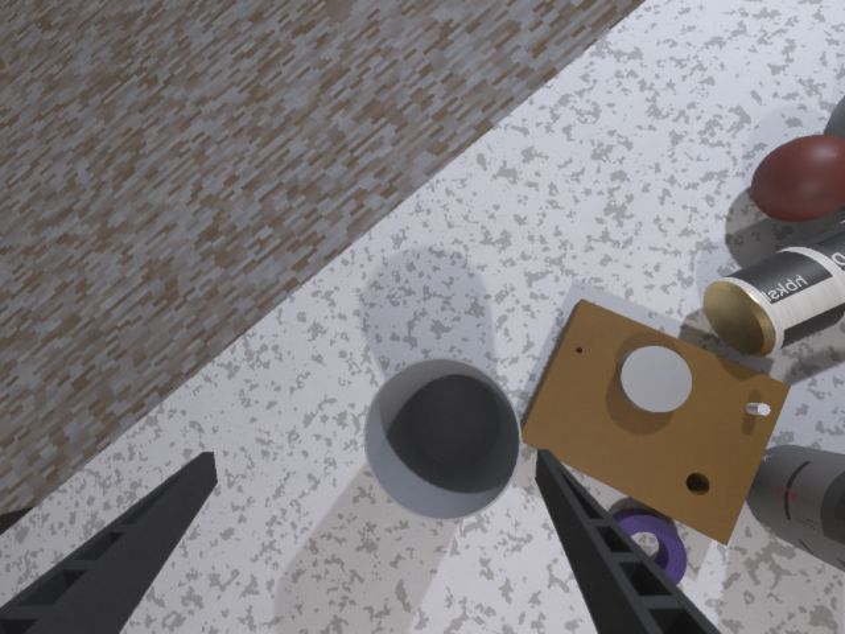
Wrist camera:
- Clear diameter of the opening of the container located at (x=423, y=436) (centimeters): 9.4
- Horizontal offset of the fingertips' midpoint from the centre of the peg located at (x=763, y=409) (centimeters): 22.9
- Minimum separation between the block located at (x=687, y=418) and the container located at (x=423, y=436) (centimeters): 1.1
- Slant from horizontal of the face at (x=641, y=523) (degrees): 0
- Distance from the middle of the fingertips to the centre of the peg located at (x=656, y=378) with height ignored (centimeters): 15.9
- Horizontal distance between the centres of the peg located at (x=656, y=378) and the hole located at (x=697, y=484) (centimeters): 8.4
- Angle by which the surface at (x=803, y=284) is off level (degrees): 10
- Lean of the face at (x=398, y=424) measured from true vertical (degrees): 3
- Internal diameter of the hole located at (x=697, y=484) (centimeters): 1.6
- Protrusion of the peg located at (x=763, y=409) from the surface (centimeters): 1.4
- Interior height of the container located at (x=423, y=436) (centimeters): 12.4
